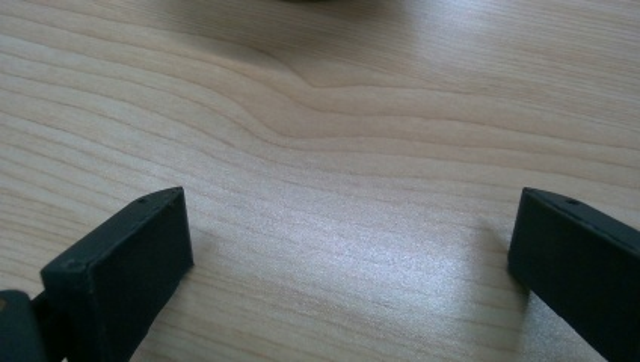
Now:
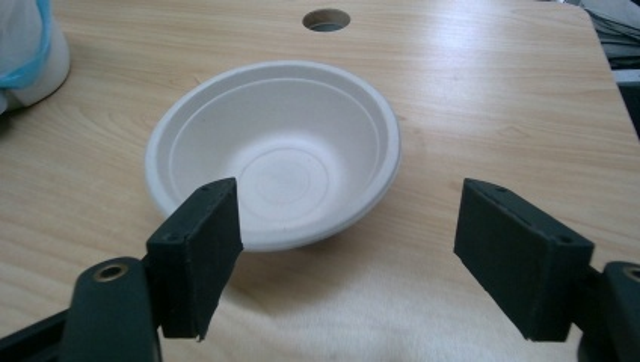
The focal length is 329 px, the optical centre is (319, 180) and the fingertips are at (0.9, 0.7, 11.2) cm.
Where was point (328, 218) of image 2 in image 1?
out of view
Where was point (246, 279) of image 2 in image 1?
[268, 44]
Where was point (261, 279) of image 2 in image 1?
[287, 42]
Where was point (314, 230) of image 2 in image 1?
out of view
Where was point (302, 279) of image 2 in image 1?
[338, 43]
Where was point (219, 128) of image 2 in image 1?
out of view
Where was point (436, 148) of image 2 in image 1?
out of view
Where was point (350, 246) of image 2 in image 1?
[396, 16]
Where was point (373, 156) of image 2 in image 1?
out of view
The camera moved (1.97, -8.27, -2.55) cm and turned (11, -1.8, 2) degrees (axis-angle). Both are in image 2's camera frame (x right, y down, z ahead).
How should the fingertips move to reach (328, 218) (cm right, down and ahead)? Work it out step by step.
In image 1: out of view, so can't triangulate
Depth by eye ≈ 14.5 cm
Right of the camera = (x - centre x) × depth / focal length = (328 - 319) × 14.5 / 329 = 0.4 cm
Down from the camera = (y - centre y) × depth / focal length = (218 - 180) × 14.5 / 329 = 1.7 cm
From the fingertips = (right, down, depth) - fingertips = (0.4, 1.7, 14.5) - (0.9, 0.7, 11.2) = (-0.5, 1.0, 3.3) cm
If I closed now, would that point be between the fingertips? no
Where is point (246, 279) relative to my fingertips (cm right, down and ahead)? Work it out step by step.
In image 1: (268, 44)
Lens distortion: small
Without the rotation = (268, 44) rotated by (-11, 1.8, -2) degrees = (278, 115)
Shift in y = 115 - 279 = -164 px
Pixels from centre = 115 - 180 = -65 px
Depth = (focal length × move down - pixels from centre × move ahead) / shift = (329 × (-8.27) - (-65) × (-2.55)) / (-164) = (-2720.83 - 165.75) / (-164) = -2886.58 / (-164) = 17.6 cm
Right of the camera = (x - centre x) × depth / focal length = (246 - 319) × 17.6 / 329 = -3.9 cm
Down from the camera = (y - centre y) × depth / focal length = (279 - 180) × 17.6 / 329 = 5.3 cm
From the fingertips = (right, down, depth) - fingertips = (-3.9, 5.3, 17.6) - (0.9, 0.7, 11.2) = (-4.8, 4.6, 6.4) cm
If I closed now, would that point be between the fingertips? no
